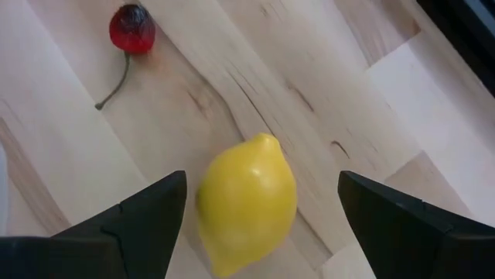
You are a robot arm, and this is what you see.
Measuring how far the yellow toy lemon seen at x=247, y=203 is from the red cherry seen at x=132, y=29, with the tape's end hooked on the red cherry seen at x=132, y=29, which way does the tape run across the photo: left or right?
right
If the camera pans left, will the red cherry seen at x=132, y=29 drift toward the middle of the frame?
yes
